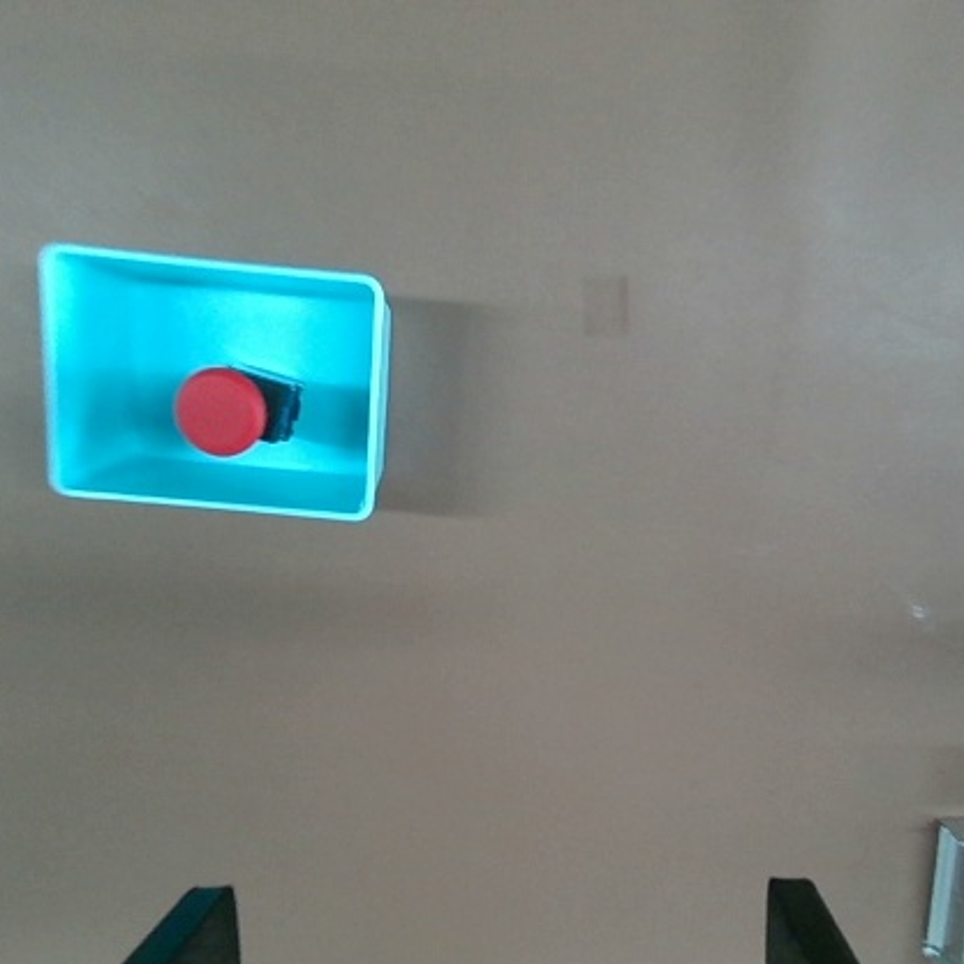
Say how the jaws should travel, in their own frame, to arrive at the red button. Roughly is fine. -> 138 mm to the left, 111 mm up, 231 mm forward
